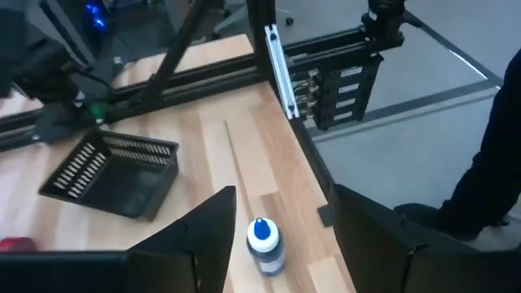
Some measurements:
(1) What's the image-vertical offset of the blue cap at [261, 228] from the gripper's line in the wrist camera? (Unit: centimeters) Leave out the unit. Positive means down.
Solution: +8.7
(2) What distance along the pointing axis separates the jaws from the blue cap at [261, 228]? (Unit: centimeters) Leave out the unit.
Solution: 9.4
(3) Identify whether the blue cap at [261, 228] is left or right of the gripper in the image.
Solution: left
